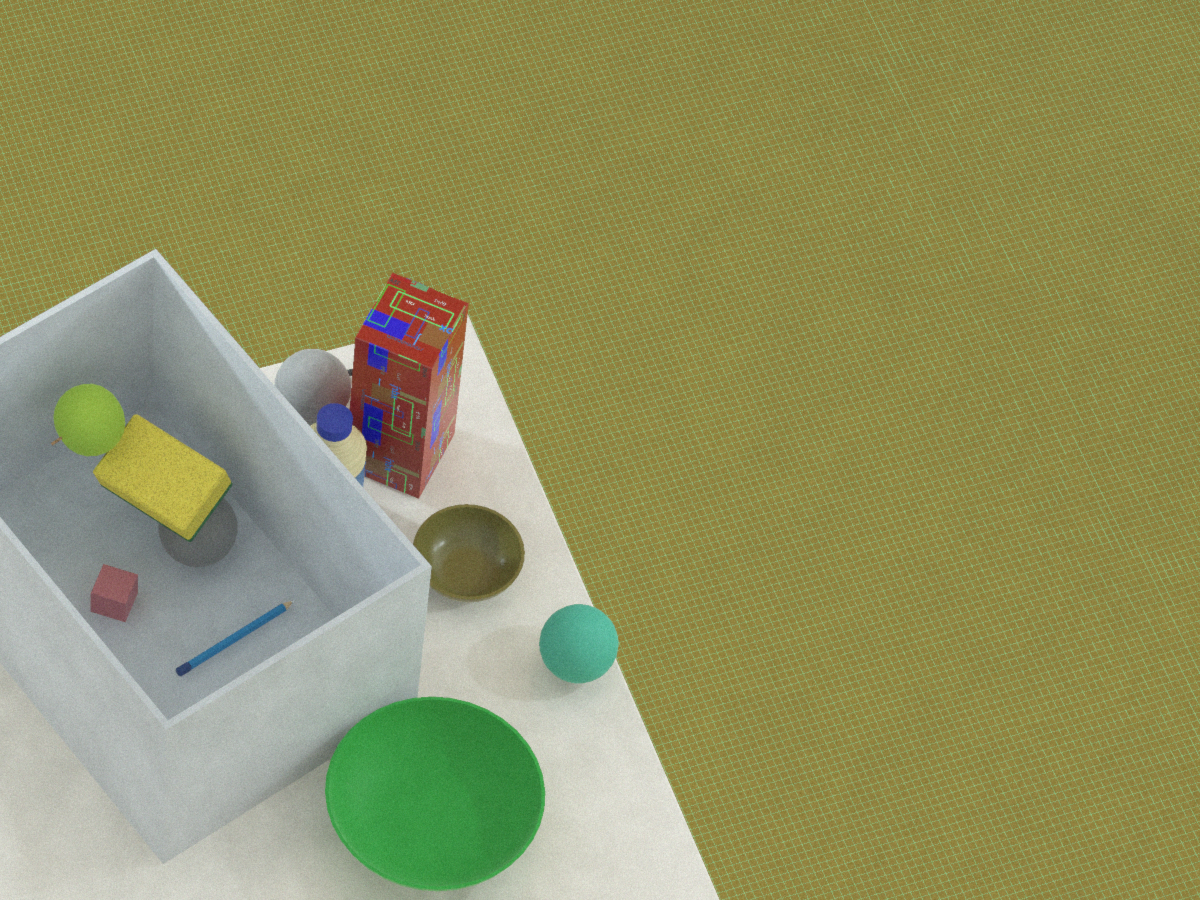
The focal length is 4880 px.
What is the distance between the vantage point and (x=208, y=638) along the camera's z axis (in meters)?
4.10

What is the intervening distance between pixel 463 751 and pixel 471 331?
43.3 cm

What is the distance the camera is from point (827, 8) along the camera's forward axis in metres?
5.70

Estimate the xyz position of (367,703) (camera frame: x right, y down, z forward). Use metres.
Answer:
(-0.192, 0.209, 4.020)

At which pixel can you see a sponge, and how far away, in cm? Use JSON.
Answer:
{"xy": [163, 478], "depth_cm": 406.7}

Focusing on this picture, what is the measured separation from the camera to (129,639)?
4096 millimetres

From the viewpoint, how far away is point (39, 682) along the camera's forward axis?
4013mm

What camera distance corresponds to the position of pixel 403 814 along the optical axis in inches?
158.47

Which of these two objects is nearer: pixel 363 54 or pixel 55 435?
pixel 55 435

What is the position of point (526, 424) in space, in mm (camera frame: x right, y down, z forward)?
(-81, -28, 5343)

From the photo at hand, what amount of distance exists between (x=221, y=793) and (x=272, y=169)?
1.66 meters

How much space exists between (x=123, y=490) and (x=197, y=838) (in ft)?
0.99

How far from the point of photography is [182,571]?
413.7cm

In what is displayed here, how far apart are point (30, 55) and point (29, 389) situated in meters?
1.55

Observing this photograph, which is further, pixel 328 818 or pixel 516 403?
pixel 516 403

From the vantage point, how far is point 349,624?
3883 mm

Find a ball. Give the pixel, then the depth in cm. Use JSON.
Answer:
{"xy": [578, 643], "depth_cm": 406.2}

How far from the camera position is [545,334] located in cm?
541.1
